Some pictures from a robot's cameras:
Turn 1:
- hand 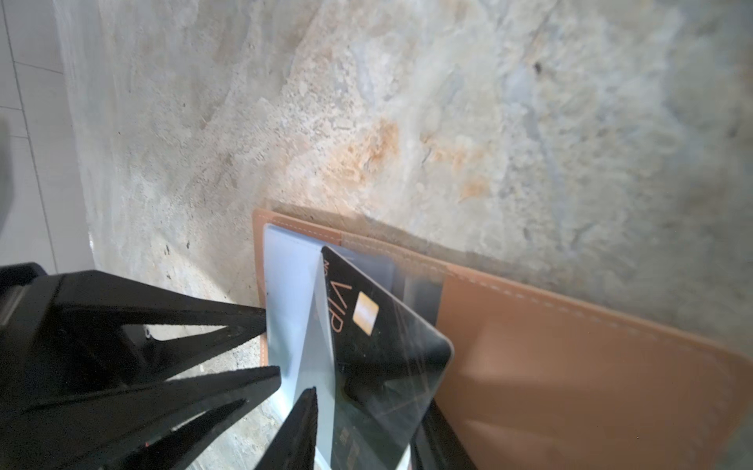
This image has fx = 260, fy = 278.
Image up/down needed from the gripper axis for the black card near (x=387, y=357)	Up.
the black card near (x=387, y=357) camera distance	8.2 cm.
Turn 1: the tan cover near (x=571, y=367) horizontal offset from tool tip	5.4 cm to the right.
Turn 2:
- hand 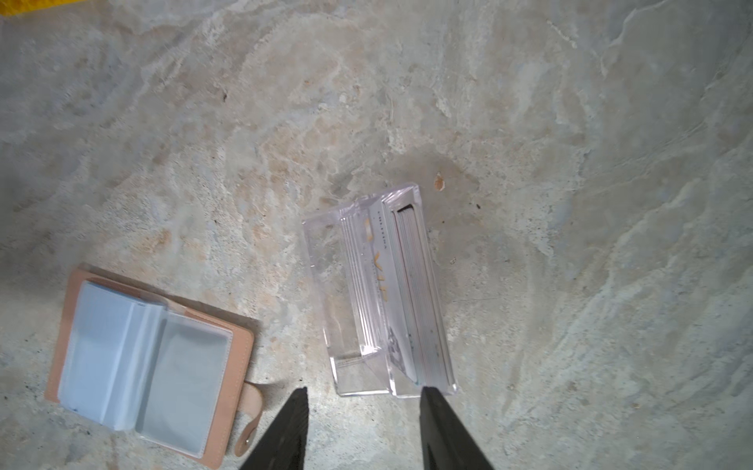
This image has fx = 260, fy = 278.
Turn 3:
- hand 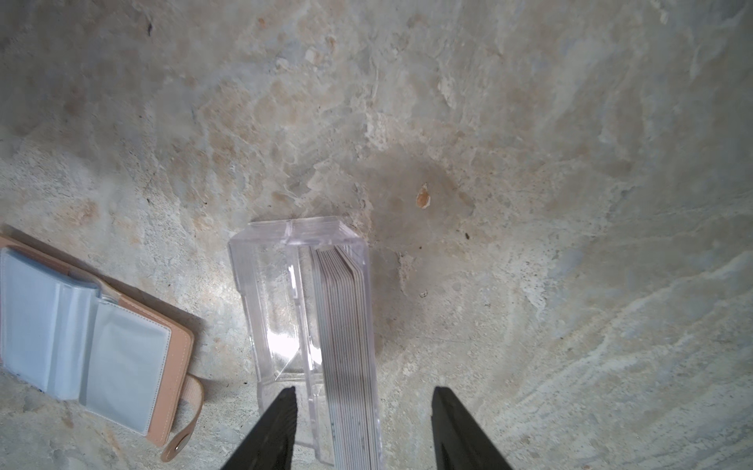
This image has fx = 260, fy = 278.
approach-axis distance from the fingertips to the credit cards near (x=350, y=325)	1.5 cm.
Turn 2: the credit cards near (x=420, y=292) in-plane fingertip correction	2.6 cm to the right; 1.1 cm up.
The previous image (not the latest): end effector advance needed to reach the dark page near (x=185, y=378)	8.5 cm.
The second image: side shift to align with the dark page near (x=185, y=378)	14.8 cm to the left.
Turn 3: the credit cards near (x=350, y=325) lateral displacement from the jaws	0.6 cm to the left.
